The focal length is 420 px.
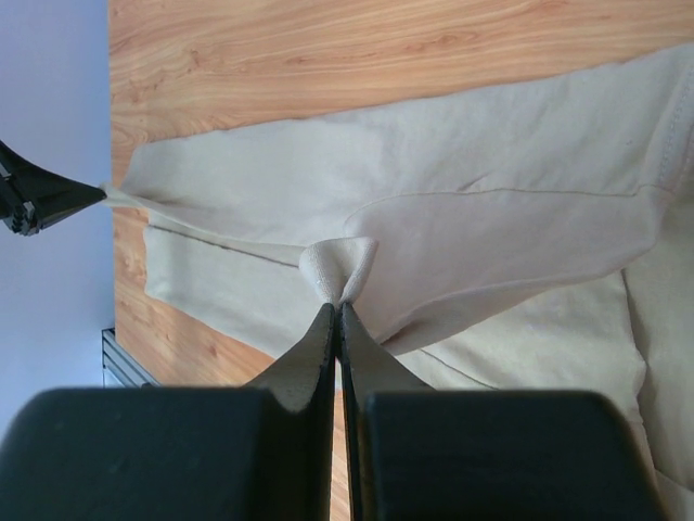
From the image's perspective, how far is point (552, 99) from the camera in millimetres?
232

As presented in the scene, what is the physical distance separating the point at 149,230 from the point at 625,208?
591 mm

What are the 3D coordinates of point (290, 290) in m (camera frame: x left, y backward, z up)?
(0.050, -0.404, -0.030)

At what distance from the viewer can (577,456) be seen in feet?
0.10

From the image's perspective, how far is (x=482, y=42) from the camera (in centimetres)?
25.6

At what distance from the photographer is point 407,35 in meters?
0.29

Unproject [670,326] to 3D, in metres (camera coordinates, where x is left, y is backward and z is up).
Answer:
(-0.162, -0.204, -0.033)

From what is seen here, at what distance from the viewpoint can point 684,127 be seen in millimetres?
194

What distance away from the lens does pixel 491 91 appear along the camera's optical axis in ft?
0.83

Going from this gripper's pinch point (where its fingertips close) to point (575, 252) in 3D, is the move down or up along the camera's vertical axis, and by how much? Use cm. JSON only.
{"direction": "up", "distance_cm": 2.4}

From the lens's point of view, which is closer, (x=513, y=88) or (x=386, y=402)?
(x=386, y=402)

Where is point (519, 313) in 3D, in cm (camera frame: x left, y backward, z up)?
(-10.8, -25.5, -3.3)

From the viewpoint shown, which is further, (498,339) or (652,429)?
(498,339)

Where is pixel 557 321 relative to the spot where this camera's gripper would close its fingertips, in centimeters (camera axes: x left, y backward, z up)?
(-12.5, -9.1, -1.6)

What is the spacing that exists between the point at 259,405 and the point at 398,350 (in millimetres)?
171

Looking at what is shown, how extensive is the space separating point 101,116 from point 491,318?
737 mm

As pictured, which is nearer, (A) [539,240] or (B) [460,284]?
(A) [539,240]

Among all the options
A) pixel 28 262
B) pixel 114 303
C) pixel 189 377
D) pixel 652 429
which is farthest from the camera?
pixel 114 303

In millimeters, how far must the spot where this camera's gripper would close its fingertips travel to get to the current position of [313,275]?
19

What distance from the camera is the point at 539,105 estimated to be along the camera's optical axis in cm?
23.6

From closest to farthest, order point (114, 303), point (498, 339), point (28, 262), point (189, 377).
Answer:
point (498, 339) → point (189, 377) → point (28, 262) → point (114, 303)

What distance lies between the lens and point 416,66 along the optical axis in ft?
0.94

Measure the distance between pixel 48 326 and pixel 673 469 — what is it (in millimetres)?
873

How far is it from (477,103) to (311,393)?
23.9cm

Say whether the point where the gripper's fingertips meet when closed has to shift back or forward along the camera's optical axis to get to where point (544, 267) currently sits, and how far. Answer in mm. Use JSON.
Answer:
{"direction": "forward", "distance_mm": 88}

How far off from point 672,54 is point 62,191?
1.864ft

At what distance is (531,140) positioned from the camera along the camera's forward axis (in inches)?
9.48
